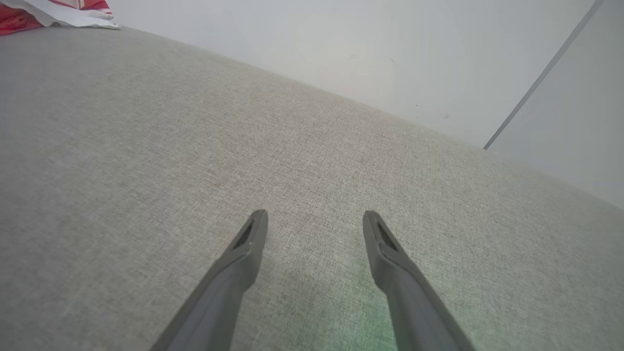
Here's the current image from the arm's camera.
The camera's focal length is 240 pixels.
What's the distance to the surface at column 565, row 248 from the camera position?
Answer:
~16.9 centimetres.
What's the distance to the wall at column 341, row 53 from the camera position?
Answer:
~49.4 centimetres.
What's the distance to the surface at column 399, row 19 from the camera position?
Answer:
~42.9 centimetres.
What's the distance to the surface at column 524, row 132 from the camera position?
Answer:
~46.6 centimetres.
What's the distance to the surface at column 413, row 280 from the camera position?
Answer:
~6.9 centimetres.
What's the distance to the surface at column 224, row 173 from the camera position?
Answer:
~14.9 centimetres.
